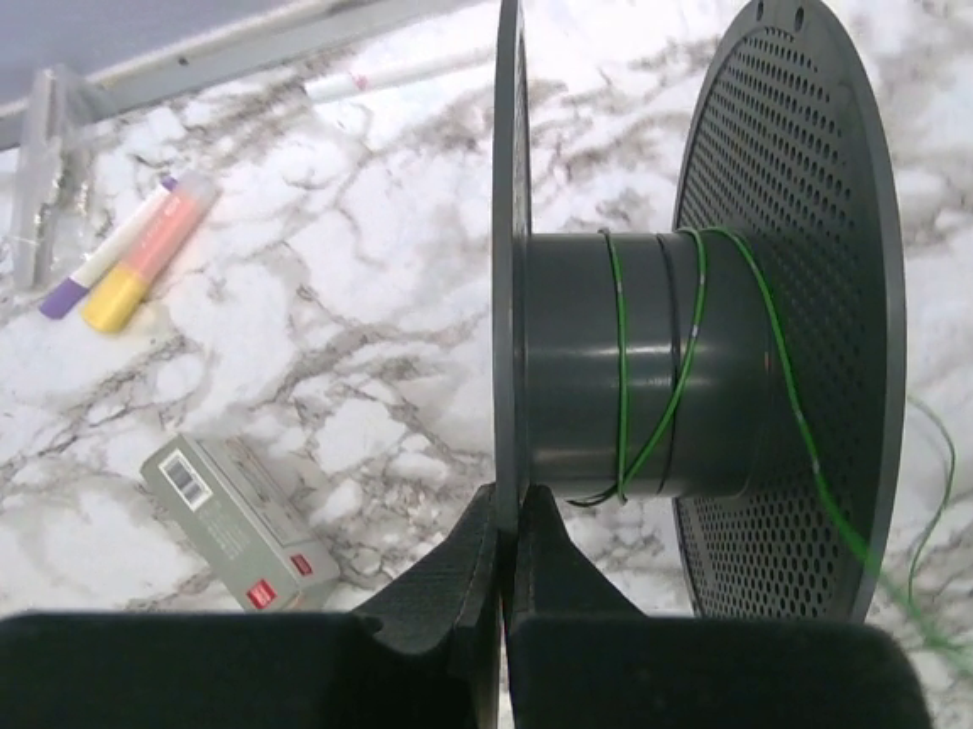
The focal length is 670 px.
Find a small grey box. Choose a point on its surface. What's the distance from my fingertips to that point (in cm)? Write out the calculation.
Where the fingertips would meet: pixel (517, 498), depth ≈ 14.9 cm
Small grey box: pixel (229, 525), depth ≈ 35.1 cm
Ahead = object depth − fingertip depth = 35.1 − 14.9 = 20.2 cm
Right of the fingertips ≈ -16.2 cm
Down from the fingertips ≈ 4.0 cm
Distance = √(ahead² + right² + down²) = √(20.2² + (-16.2)² + 4.0²) = 26.2 cm
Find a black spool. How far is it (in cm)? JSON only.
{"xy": [567, 372], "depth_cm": 16.2}
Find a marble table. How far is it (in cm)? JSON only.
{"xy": [339, 339], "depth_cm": 40.9}
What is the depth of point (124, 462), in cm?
42.4
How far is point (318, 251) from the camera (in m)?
0.42
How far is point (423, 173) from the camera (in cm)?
41.0
